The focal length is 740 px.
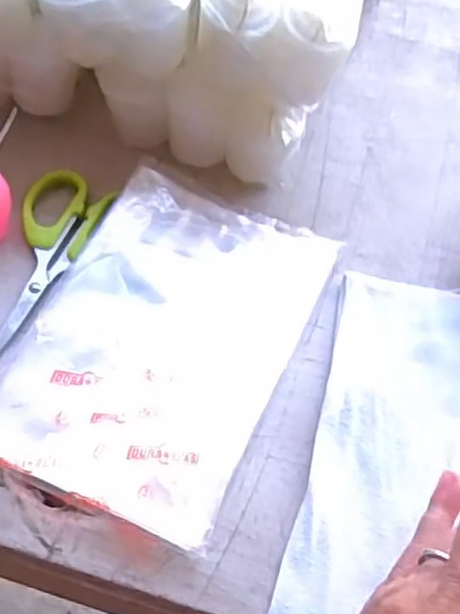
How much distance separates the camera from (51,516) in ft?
1.026

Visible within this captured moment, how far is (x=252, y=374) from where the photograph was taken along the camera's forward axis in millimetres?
351

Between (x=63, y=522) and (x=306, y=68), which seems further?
(x=306, y=68)

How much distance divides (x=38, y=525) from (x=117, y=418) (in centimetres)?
5.7

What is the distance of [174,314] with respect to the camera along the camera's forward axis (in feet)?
1.222

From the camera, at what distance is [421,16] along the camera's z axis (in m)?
0.529

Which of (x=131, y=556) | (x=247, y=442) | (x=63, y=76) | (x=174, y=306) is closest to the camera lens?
(x=131, y=556)

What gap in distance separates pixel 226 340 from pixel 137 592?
0.419 feet

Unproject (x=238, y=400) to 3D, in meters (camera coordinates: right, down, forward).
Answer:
(0.004, 0.043, 0.339)

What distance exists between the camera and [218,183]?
0.427m

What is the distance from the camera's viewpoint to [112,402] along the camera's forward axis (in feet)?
1.064

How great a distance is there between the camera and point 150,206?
395mm

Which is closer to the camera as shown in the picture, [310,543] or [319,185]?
[310,543]

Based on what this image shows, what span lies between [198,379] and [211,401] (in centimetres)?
1.3

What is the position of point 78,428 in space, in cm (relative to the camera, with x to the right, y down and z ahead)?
(-6.6, 5.3, 31.9)

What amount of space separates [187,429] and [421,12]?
0.359 m

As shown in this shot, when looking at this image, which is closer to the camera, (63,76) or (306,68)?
(306,68)

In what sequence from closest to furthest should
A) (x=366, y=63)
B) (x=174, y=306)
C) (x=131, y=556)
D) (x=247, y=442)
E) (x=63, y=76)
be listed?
(x=131, y=556), (x=247, y=442), (x=174, y=306), (x=63, y=76), (x=366, y=63)

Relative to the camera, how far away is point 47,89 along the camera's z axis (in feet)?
1.404

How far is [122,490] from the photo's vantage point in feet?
0.994

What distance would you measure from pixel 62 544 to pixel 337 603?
0.118 m

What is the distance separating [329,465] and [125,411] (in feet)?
0.306

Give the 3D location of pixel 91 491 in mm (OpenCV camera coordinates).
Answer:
(-58, 78, 306)
